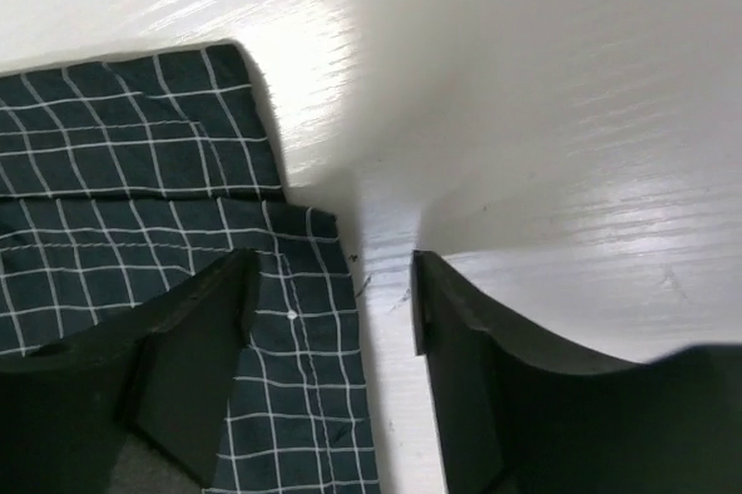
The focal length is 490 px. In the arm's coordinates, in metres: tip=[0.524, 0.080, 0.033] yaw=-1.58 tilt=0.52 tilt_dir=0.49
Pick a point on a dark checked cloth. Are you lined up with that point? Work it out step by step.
Dark checked cloth: at (99, 179)
Going straight down, the gripper lands at: (341, 246)
Offset right in the picture ≈ -0.086 m
Offset up in the picture ≈ 0.014 m
Picture right, in the arm's axes = (cos(yaw), sin(yaw)) = (cos(-1.58), sin(-1.58)) = (-0.009, -1.000)
Picture up, in the arm's axes = (-sin(yaw), cos(yaw)) = (1.000, -0.009)
Move = offset right × picture right + offset up × picture up = -0.086 × (-0.009, -1.000) + 0.014 × (1.000, -0.009) = (0.015, 0.086) m
New position = tip + move = (0.524, 0.080) + (0.015, 0.086) = (0.539, 0.166) m
Distance to move = √(0.015² + 0.086²) = 0.087 m
Lined up (within 0.02 m)? 0.087 ≥ 0.02, so no
